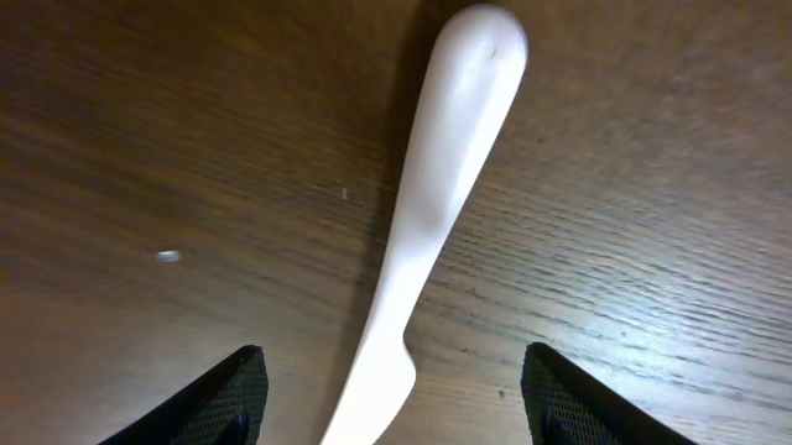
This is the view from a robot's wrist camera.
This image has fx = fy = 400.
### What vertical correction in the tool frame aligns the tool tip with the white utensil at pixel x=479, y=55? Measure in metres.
0.067 up

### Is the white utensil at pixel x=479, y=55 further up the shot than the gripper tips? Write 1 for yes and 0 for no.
1

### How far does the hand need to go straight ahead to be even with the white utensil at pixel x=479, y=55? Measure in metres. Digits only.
0.028

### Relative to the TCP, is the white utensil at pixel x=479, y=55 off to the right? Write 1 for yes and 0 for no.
1

